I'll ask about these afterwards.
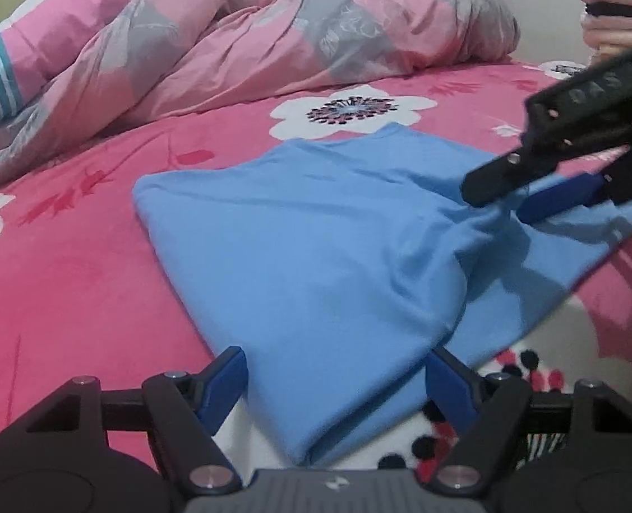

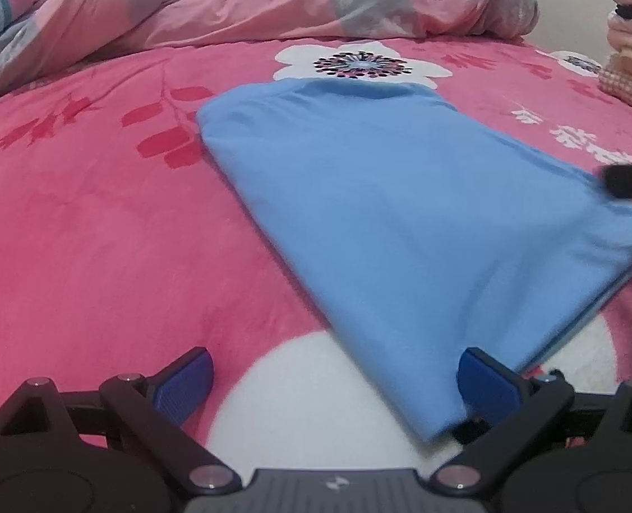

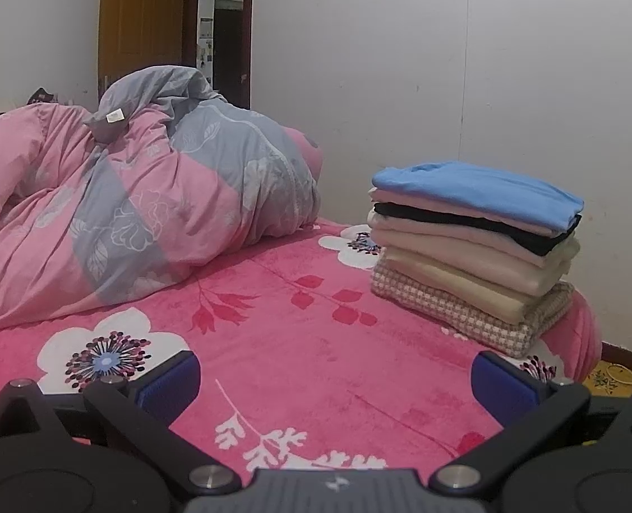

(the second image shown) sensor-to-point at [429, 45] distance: 65.4 centimetres
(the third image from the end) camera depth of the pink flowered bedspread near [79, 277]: 27.6 centimetres
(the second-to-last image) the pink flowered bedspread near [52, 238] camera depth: 21.8 centimetres
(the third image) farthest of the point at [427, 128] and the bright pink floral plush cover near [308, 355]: the point at [427, 128]
